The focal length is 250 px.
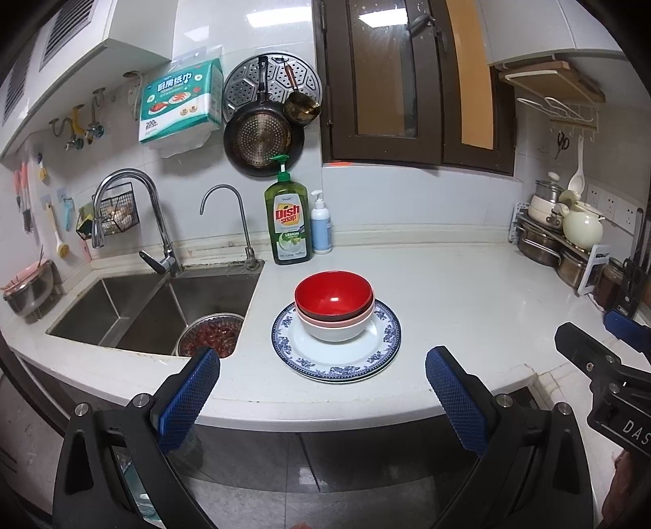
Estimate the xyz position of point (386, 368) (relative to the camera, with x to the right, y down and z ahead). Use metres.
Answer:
(0.098, 0.141, 0.363)

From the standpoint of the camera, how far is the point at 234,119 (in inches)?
21.41

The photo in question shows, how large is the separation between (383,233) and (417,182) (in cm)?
19.3

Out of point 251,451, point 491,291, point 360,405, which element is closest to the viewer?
point 360,405

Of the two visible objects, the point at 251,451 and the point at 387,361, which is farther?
the point at 251,451

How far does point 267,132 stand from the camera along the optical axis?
56.1cm

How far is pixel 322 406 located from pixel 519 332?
409 millimetres

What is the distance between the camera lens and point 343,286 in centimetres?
43.8

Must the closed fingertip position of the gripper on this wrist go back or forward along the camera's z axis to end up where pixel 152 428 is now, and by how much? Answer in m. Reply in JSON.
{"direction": "back", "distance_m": 0.076}

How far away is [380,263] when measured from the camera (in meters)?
0.66

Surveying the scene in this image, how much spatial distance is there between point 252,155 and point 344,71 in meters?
0.38

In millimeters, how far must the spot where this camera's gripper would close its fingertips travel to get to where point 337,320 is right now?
233

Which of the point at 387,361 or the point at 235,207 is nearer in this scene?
the point at 387,361

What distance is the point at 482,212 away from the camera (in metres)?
0.73

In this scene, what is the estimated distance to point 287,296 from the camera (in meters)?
0.55

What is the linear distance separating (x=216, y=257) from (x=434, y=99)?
32.13 inches

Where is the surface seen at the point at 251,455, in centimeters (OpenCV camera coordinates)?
(-15.3, 38.0, 41.9)

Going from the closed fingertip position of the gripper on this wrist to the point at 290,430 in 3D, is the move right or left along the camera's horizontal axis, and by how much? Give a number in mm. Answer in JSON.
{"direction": "left", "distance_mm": 45}

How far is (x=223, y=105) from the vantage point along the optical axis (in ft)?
1.77

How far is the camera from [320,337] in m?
0.39

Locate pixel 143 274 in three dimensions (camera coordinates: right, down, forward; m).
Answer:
(-0.618, -0.009, 0.704)

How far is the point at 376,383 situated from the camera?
1.112 ft

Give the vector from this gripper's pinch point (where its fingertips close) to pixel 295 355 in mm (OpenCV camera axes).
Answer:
(-43, 85, 239)

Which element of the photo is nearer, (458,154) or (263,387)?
(263,387)

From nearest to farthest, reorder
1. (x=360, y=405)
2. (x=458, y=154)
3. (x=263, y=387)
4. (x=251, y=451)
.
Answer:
(x=360, y=405) → (x=263, y=387) → (x=251, y=451) → (x=458, y=154)

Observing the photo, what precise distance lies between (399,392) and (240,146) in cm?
66.0

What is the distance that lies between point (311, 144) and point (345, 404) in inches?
24.68
